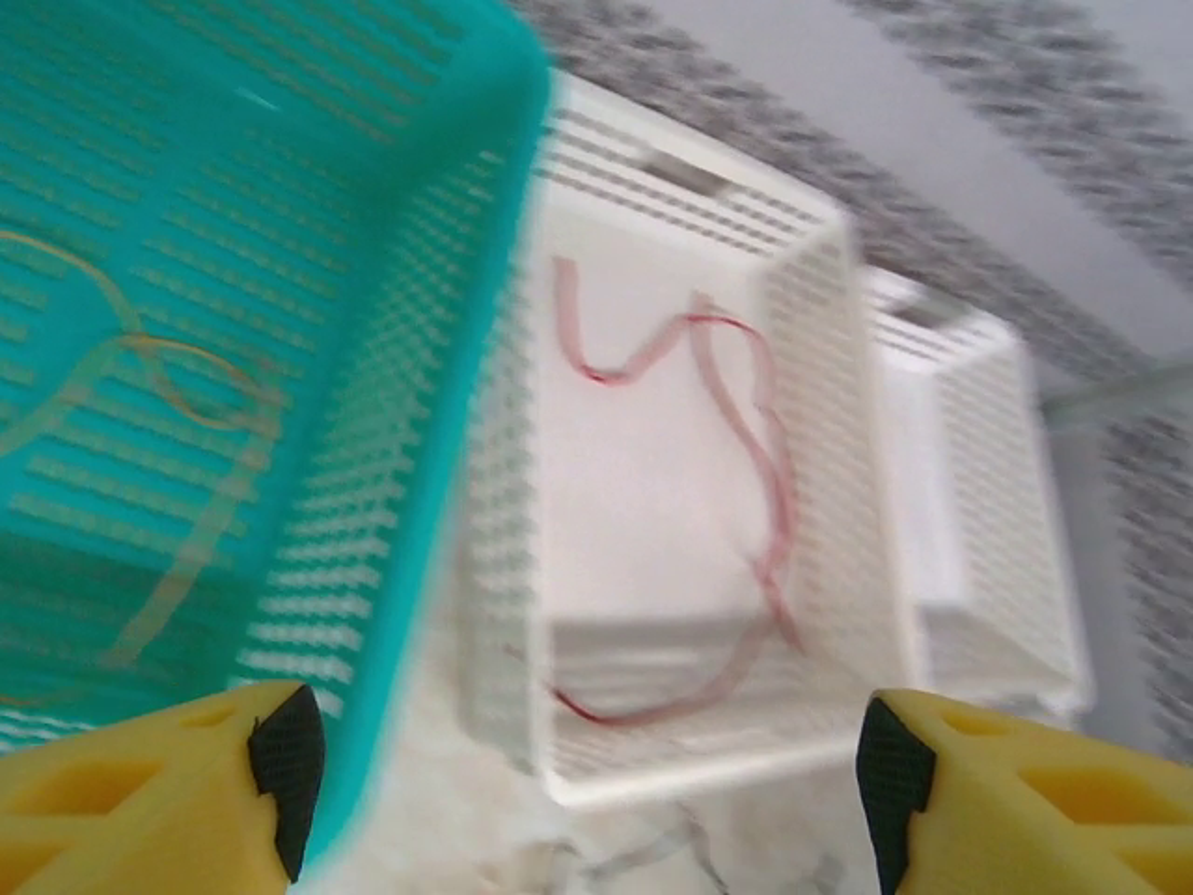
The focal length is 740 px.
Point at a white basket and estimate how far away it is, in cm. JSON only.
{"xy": [714, 222], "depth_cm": 48.4}
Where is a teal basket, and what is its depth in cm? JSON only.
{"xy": [291, 176], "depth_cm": 35.5}
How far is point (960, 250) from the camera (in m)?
0.57
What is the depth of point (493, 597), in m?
0.32
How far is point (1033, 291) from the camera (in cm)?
62.2
